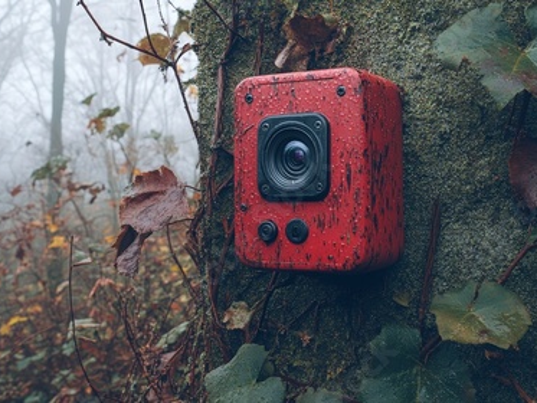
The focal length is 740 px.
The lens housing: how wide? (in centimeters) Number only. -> 4.7
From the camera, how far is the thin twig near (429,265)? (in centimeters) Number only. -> 51.5
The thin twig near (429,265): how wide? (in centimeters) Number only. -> 0.5
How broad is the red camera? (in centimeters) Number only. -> 10.8
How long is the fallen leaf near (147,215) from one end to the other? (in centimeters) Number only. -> 8.5
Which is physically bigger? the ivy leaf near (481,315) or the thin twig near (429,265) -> thin twig
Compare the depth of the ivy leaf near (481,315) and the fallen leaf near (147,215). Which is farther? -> fallen leaf
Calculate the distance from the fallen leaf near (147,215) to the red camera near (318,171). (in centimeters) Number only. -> 15.2
